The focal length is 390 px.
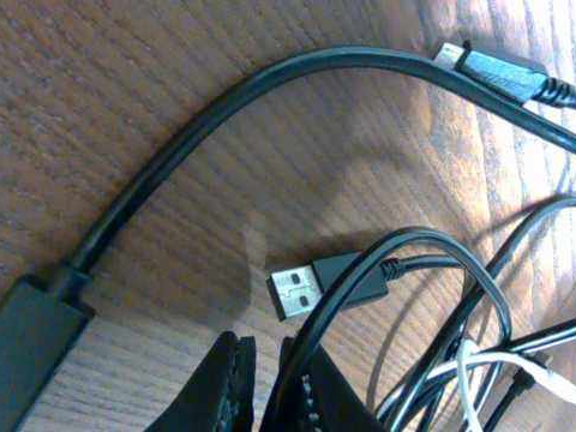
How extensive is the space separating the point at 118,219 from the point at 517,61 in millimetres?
119

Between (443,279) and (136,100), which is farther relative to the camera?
(443,279)

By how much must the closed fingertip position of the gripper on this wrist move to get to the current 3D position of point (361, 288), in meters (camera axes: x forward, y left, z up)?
(0.024, -0.028, 0.012)

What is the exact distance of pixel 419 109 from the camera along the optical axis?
11.0 cm

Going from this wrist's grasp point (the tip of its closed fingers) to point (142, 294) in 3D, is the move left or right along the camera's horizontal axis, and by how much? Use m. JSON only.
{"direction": "left", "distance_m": 0.027}

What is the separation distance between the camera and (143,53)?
0.221 ft

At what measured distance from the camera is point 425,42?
0.101 meters

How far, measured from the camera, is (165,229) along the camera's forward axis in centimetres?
8.3

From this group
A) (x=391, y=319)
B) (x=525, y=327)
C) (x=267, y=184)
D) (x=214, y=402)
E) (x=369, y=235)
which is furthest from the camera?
(x=525, y=327)

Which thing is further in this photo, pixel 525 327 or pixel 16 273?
pixel 525 327

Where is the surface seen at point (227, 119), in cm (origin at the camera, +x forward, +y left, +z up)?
(8.1, 1.3, 2.0)

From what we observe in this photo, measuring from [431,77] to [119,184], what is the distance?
0.271 feet

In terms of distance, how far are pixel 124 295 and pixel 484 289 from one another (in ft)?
0.462

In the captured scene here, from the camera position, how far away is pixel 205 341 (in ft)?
0.336

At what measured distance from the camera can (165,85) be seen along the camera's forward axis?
0.234ft

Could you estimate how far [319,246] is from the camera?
11.1 cm

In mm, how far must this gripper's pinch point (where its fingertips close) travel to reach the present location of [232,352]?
16

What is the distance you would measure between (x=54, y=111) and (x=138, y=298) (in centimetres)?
4.3

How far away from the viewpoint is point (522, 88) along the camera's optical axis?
0.122 metres

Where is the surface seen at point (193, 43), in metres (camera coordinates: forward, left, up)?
(0.071, 0.018, 0.032)

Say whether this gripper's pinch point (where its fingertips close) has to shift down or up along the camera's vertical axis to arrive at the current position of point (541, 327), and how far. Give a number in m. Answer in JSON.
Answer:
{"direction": "down", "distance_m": 0.033}

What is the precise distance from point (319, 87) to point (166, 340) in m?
0.071

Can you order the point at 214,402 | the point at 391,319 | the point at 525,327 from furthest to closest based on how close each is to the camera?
the point at 525,327, the point at 391,319, the point at 214,402

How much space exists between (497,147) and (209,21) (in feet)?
0.361

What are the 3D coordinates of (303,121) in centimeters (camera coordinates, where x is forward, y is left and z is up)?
(9.1, -0.3, 2.2)

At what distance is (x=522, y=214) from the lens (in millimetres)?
168

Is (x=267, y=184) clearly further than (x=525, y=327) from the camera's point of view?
No
